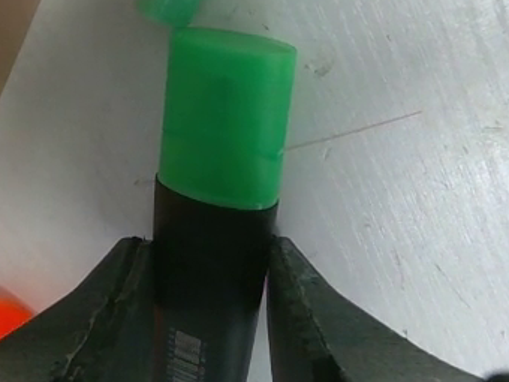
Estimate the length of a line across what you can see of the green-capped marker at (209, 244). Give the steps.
Physical span ≈ 2.3 cm
Opposite edges: (154, 238), (267, 252)
Apparent span = √((267 − 154)² + (252 − 238)²) = 114 px
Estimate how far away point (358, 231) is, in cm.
14.7
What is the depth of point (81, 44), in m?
0.143
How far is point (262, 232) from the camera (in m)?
0.130
